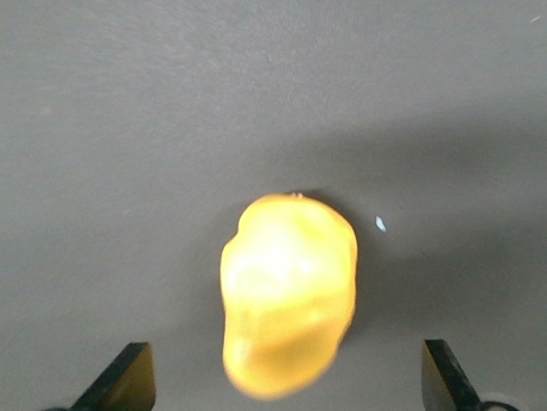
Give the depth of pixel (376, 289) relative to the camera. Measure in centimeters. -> 23.6 centimeters
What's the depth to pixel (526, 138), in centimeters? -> 20.8 centimeters
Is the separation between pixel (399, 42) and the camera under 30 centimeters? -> Yes
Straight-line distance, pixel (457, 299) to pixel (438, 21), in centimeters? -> 13.8 centimeters
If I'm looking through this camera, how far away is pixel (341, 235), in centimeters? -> 20.5 centimeters
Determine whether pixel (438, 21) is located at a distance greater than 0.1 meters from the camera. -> Yes
